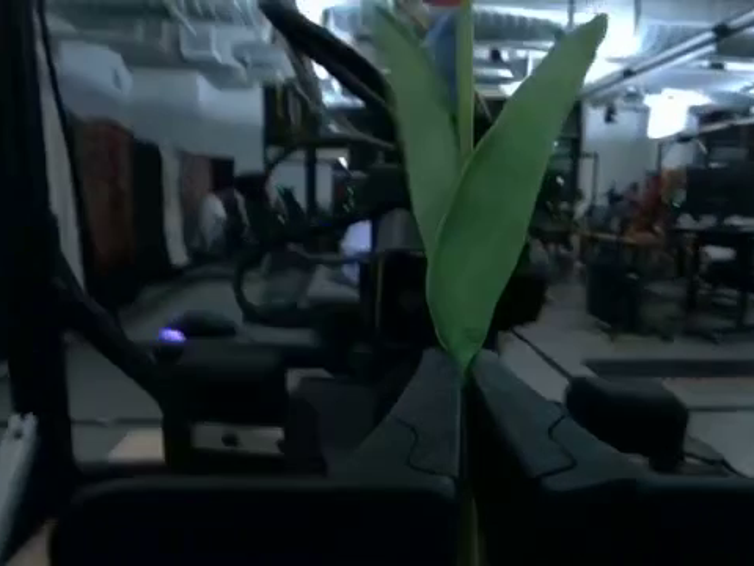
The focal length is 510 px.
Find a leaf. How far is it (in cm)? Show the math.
Position in the image: (484, 227)
Edges: (466, 166), (536, 194)
Size in pixels = √((536 - 466)² + (194 - 166)²) = 75 px
True size ≈ 1.7 cm
Distance from the camera = focal length × true size / size in pixels = 510 × 1.7 / 75 = 11.6 cm
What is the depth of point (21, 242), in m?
0.438
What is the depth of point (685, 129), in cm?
500.8
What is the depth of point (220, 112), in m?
5.059
